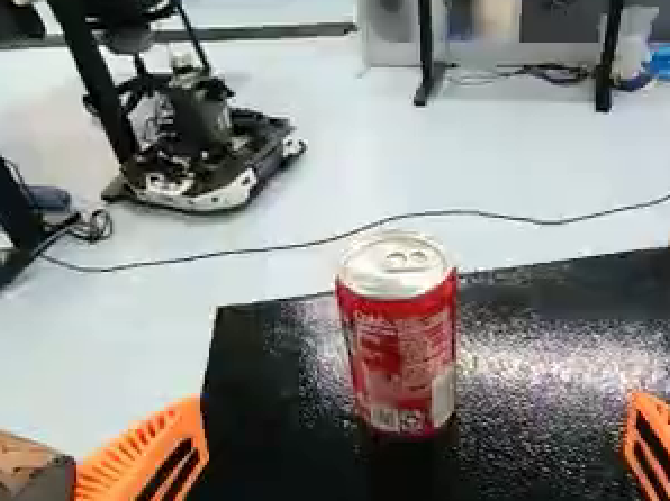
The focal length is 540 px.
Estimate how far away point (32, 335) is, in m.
1.549
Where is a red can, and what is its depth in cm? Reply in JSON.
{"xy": [396, 284], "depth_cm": 24.2}
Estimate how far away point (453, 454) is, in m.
0.292
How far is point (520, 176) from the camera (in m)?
2.122
